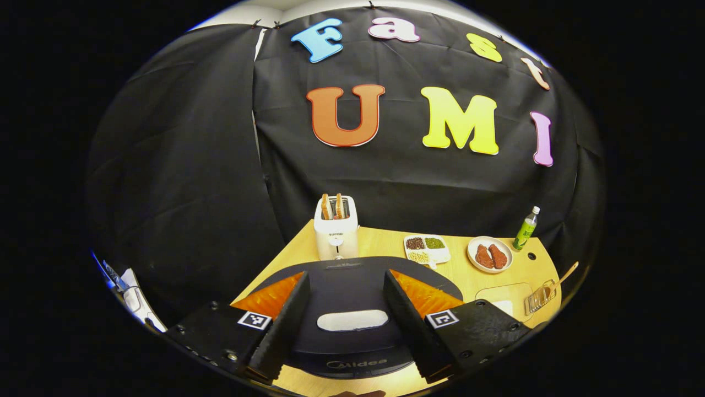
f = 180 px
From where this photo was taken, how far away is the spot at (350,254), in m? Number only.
0.486

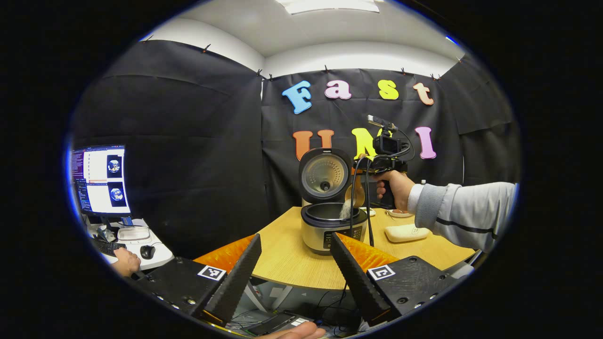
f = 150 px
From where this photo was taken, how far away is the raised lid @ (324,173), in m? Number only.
0.599

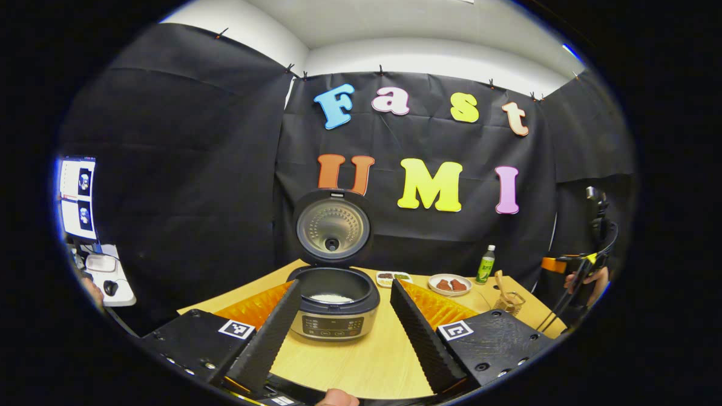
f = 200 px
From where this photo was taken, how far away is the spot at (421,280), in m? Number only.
0.768

